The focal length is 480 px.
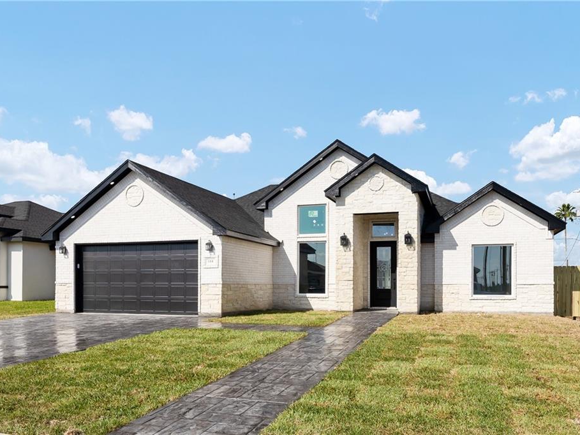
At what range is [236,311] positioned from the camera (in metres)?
16.6

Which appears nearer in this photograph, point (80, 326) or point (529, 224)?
point (80, 326)

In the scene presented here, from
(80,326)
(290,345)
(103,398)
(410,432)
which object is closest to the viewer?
(410,432)

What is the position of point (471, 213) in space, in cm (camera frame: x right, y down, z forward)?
(656, -15, 1697)

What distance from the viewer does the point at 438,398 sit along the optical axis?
574cm

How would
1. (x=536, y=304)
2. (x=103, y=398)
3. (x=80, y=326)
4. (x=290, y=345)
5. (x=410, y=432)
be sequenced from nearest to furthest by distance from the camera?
(x=410, y=432) < (x=103, y=398) < (x=290, y=345) < (x=80, y=326) < (x=536, y=304)

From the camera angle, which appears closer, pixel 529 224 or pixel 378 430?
pixel 378 430

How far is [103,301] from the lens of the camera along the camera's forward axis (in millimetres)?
17595

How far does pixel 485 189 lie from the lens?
16635 millimetres

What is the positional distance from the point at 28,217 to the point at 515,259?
2427 cm

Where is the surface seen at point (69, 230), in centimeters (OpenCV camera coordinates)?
(-826, 49, 1808)

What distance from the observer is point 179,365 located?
7.82 metres

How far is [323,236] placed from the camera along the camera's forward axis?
18859 mm

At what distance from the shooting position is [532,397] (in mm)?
5810

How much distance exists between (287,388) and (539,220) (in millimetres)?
13310

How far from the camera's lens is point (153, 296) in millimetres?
16802

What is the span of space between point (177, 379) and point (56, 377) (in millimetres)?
1826

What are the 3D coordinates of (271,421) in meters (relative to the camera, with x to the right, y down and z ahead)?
(-0.20, 2.18, 5.09)

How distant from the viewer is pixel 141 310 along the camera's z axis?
16.9 m

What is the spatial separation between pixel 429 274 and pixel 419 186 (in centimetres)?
354

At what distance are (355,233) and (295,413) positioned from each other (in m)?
12.4

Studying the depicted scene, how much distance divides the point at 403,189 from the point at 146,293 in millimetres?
9752

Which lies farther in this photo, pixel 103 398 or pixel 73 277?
pixel 73 277
